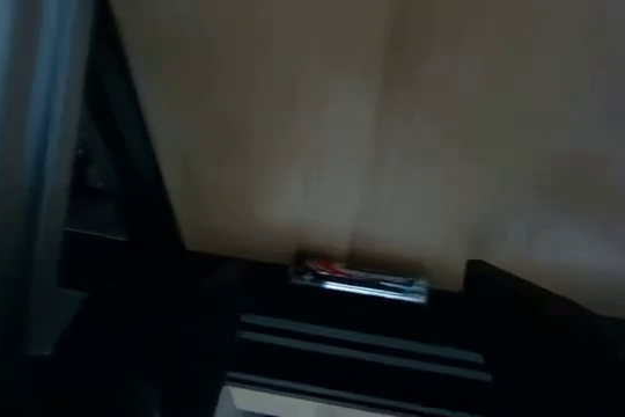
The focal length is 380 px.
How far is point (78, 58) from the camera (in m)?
0.072
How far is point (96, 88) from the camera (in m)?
0.087
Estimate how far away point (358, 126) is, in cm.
8.8
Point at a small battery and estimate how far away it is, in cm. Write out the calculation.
Location: (326, 273)
Opposite edges: (290, 268), (427, 292)
Size in the image = √((427 - 290)² + (292 - 268)²) = 139 px
Actual size ≈ 4.6 cm
Distance = focal length × actual size / size in the image = 380 × 4.6 / 139 = 12.6 cm
